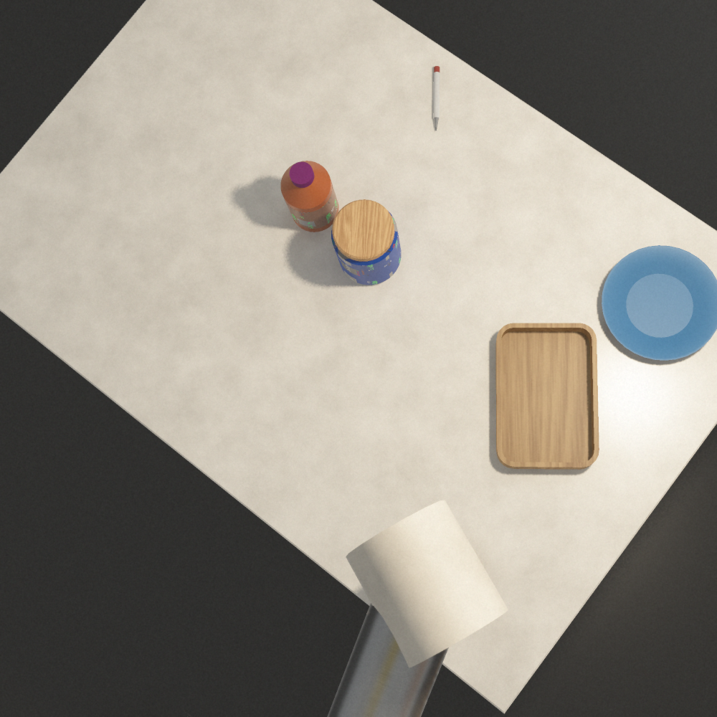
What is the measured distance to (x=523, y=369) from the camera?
1459mm

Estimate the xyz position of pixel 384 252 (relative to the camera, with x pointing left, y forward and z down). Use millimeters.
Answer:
(-33, 1395, -133)

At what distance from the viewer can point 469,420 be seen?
145.5 centimetres

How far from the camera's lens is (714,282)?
1442mm

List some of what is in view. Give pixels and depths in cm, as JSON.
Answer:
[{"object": "plate", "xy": [661, 302], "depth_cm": 146.0}, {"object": "jar", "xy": [366, 241], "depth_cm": 139.0}]

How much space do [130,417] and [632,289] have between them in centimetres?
134.9

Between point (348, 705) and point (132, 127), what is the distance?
914 millimetres

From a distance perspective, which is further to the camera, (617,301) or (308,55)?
(308,55)

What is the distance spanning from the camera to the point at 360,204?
1.40m

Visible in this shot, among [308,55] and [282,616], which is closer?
[308,55]

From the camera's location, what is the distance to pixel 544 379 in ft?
4.77

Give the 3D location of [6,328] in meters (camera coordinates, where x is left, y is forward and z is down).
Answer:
(0.802, 2.543, -0.069)

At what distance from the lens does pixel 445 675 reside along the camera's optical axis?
230.9 centimetres

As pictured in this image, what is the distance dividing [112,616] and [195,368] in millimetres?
1086

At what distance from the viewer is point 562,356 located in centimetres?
145.8

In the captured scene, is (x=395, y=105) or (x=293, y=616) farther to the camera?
(x=293, y=616)

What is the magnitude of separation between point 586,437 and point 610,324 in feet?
0.49

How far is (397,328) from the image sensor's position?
1.49m
